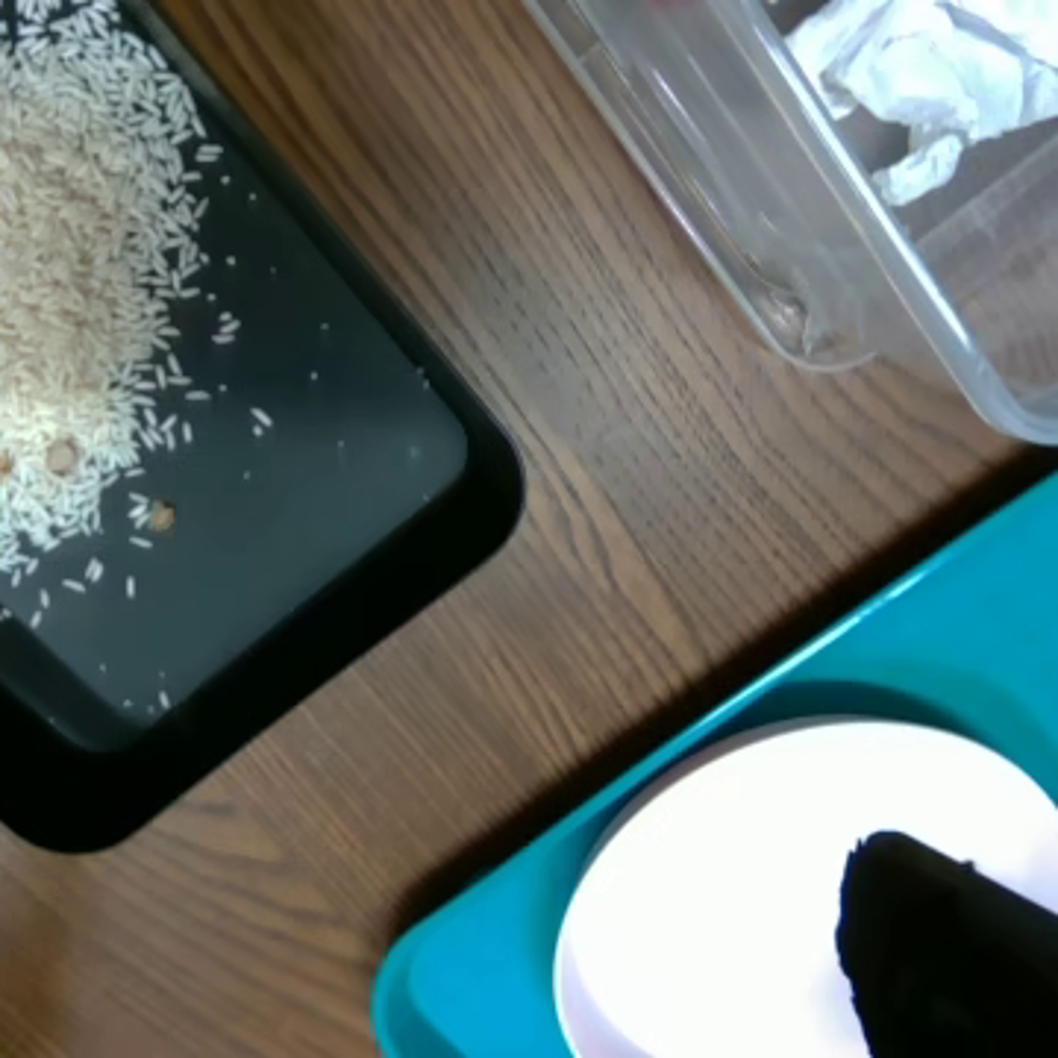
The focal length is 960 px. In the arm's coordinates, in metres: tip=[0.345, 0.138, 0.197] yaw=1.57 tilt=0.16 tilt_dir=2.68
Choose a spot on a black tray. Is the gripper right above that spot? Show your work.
Black tray: pixel (345, 512)
Going straight down, the gripper lands at: (343, 436)
Gap right in the picture ≈ 0.000 m
Gap up in the picture ≈ -0.024 m
Picture right, in the arm's axes = (cos(yaw), sin(yaw)) = (cos(1.57), sin(1.57)) = (0.001, 1.000)
Picture up, in the arm's axes = (-sin(yaw), cos(yaw)) = (-1.000, 0.001)
Move = gap right × picture right + gap up × picture up = 0.000 × (0.001, 1.000) + (-0.024) × (-1.000, 0.001) = (0.024, 0.000) m
Goal = tip + move = (0.345, 0.138) + (0.024, 0.000) = (0.369, 0.138) m
Length of the move = √(0.024² + 0.000²) = 0.024 m
Lined up (within 0.02 m)? 0.024 ≥ 0.02, so no
